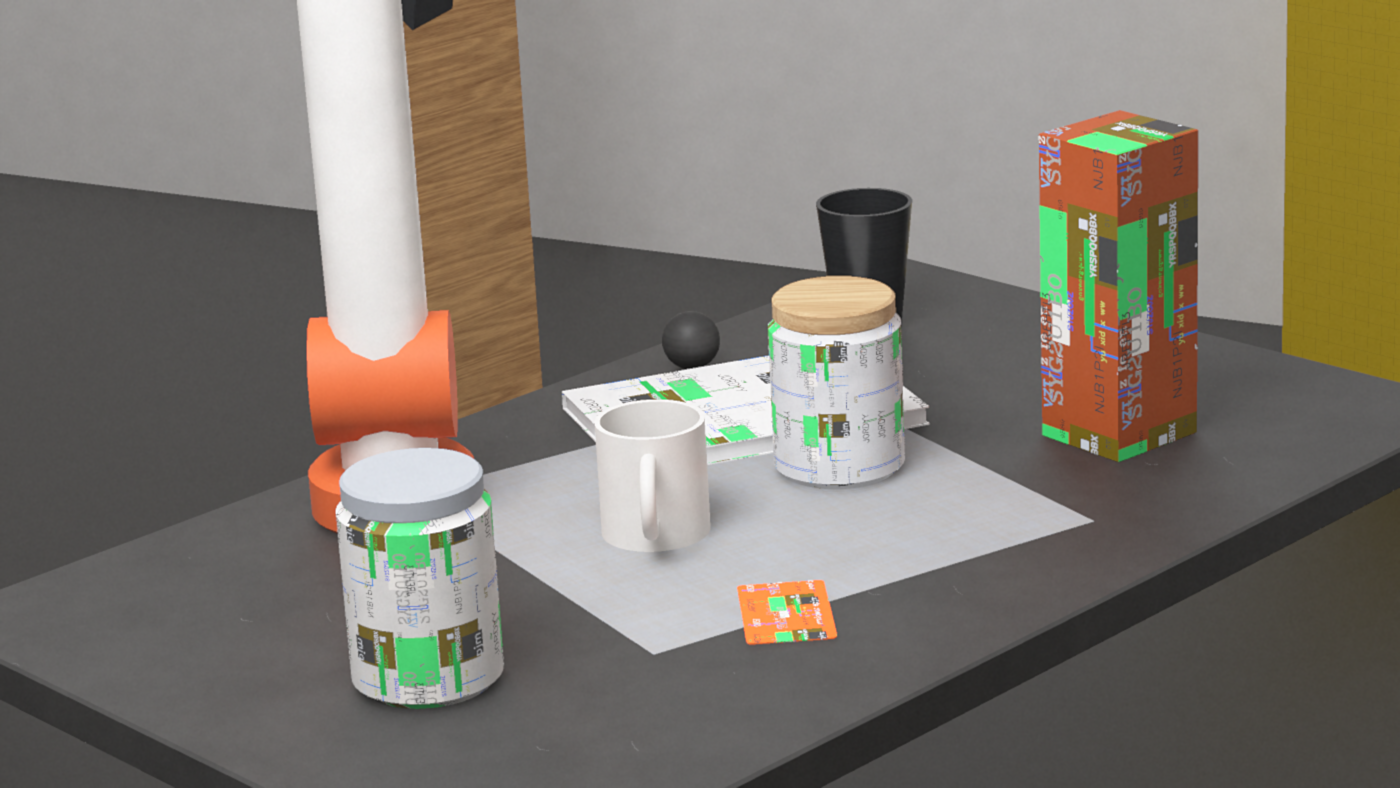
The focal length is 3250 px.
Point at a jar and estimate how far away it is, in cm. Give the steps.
Position in the image: (836, 382)
Edges: (833, 276), (839, 488)
Apparent span = sqrt((839 - 833)^2 + (488 - 276)^2) = 212 px
Physical span: about 14.2 cm
Distance = focal length * physical span / apparent span = 3250 * 14.2 / 212 = 217.7 cm
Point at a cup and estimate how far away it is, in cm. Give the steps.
Position in the image: (867, 236)
Edges: (823, 250), (906, 258)
Apparent span = sqrt((906 - 823)^2 + (258 - 250)^2) = 83 px
Physical span: about 6.2 cm
Distance = focal length * physical span / apparent span = 3250 * 6.2 / 83 = 242.8 cm
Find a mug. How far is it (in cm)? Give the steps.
Position in the image: (652, 475)
Edges: (598, 478), (707, 472)
Apparent span = sqrt((707 - 598)^2 + (478 - 472)^2) = 109 px
Physical span: about 6.9 cm
Distance = focal length * physical span / apparent span = 3250 * 6.9 / 109 = 205.7 cm
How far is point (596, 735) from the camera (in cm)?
182.3
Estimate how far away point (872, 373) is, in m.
2.120
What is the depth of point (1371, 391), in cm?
227.0
